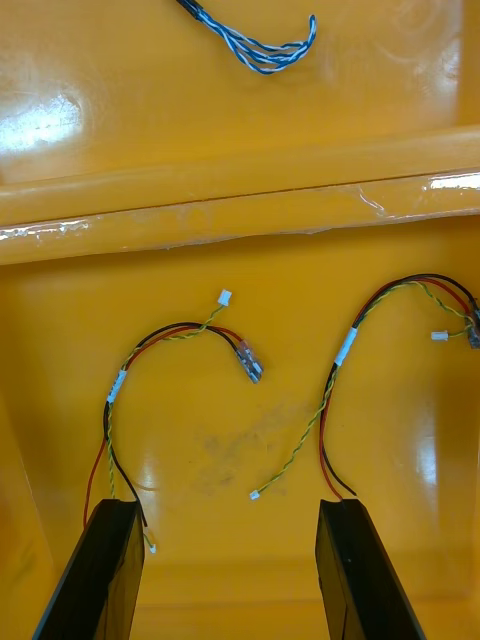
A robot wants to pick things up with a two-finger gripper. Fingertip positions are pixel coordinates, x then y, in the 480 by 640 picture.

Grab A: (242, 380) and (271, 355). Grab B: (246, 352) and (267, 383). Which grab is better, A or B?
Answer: A

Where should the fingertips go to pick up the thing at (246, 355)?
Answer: [[227, 372], [273, 347]]

